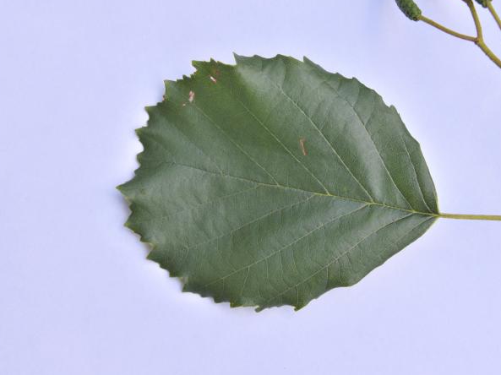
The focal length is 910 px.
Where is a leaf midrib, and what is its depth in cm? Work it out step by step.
Location: (297, 189)
Edge pixels: (143, 159), (437, 217)
Span in the image = sqrt((437 - 143)**2 + (217 - 159)**2) = 300 px
Actual span ~ 6.4 cm
Depth = focal length * actual span / span in the image = 910 * 6.4 / 300 = 19.4 cm
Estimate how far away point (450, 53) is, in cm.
22.9
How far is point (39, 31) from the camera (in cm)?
19.6
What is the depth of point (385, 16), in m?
0.222
